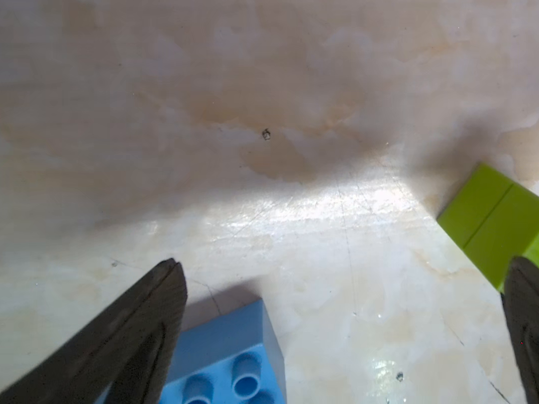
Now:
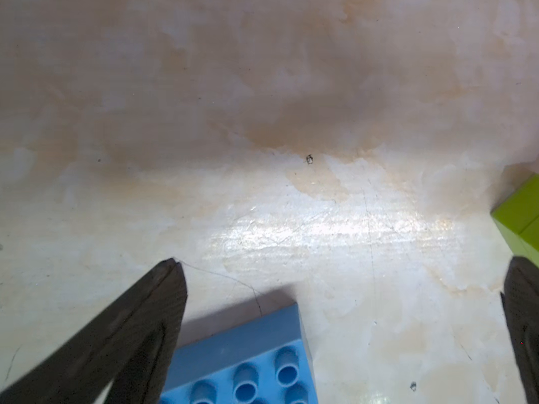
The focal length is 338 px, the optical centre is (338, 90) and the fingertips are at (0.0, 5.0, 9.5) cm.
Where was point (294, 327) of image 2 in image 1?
[257, 328]
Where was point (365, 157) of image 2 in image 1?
[334, 129]
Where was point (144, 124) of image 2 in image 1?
[50, 99]
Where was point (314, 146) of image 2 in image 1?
[271, 119]
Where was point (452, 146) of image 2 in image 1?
[438, 112]
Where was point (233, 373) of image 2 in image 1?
[183, 386]
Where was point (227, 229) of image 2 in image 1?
[171, 220]
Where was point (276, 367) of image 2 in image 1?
[233, 377]
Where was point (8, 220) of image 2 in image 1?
out of view
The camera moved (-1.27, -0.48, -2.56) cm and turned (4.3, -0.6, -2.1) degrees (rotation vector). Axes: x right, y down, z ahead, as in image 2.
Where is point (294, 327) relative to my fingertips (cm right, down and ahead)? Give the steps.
Match in image 1: (257, 328)
Lens distortion: small
Without the rotation = (257, 328) rotated by (-4.3, 0.6, 2.1) degrees = (247, 364)
Parallax in x = 247 - 294 = -47 px
Pixels from centre = 247 - 338 = -91 px
Depth = (focal length * move right - pixels from centre * move ahead) / parallax = (338 * (-1.27) - (-91) * (-2.56)) / (-47) = (-429.26 - 232.96) / (-47) = -662.22 / (-47) = 14.1 cm
Right of the camera: about -1.8 cm
Down from the camera: about 9.3 cm
Offset = (right, down, depth) - fingertips = (-1.8, 9.3, 14.1) - (0.0, 5.0, 9.5) = (-1.8, 4.3, 4.6) cm
If I closed now, would that point be between the fingertips? no
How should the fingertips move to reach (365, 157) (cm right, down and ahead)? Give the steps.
Match in image 1: (334, 129)
Lens distortion: small
Without the rotation = (334, 129) rotated by (-4.3, 0.6, 2.1) degrees = (336, 155)
Parallax in x = 336 - 365 = -29 px
Pixels from centre = 336 - 338 = -2 px
Depth = (focal length * move right - pixels from centre * move ahead) / parallax = (338 * (-1.27) - (-2) * (-2.56)) / (-29) = (-429.26 - 5.12) / (-29) = -434.38 / (-29) = 15.0 cm
Right of the camera: about 1.2 cm
Down from the camera: about 2.8 cm
Offset = (right, down, depth) - fingertips = (1.2, 2.8, 15.0) - (0.0, 5.0, 9.5) = (1.2, -2.2, 5.5) cm
If I closed now, would that point be between the fingertips? no
